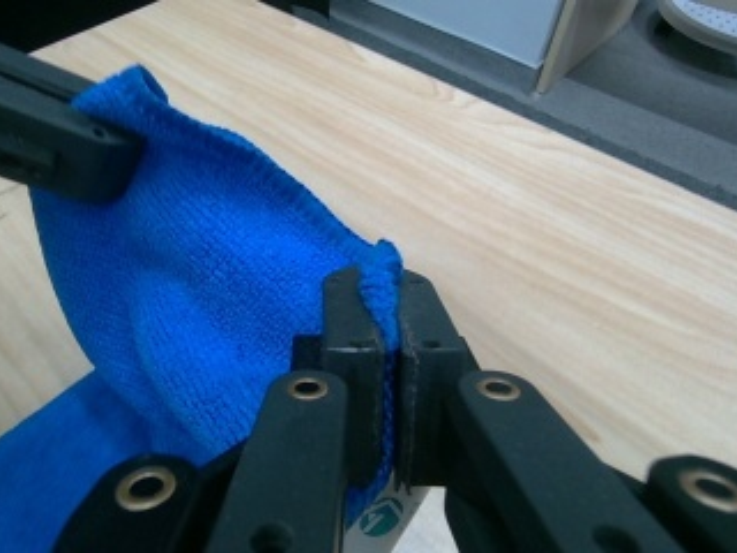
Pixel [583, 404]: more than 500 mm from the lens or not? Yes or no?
No.
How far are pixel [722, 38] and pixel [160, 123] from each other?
1815 mm.
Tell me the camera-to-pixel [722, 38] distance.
1471 mm.
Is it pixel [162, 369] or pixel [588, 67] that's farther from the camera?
Pixel [588, 67].
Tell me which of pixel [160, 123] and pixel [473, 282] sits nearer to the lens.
Pixel [160, 123].
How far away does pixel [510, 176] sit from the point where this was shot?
324 mm.
